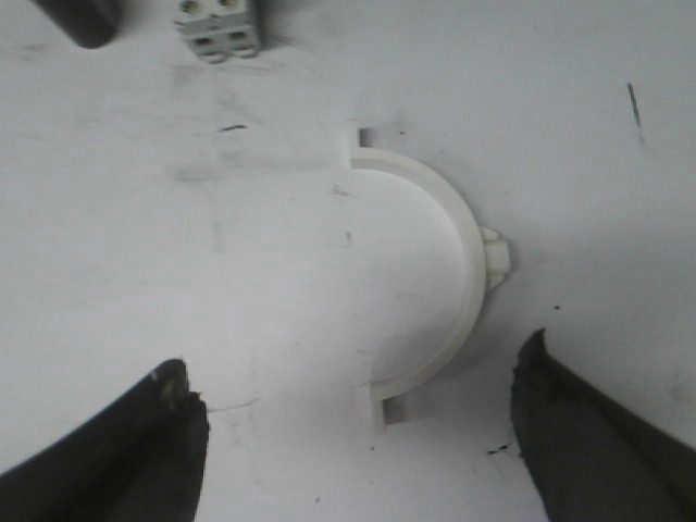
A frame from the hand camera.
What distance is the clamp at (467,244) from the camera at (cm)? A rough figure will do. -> 27 cm
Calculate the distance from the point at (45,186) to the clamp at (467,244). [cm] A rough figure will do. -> 23 cm
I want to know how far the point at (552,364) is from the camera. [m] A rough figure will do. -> 0.10 m
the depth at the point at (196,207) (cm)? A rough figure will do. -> 29 cm
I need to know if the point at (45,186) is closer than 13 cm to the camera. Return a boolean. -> false
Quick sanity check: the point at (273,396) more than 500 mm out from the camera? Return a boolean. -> false
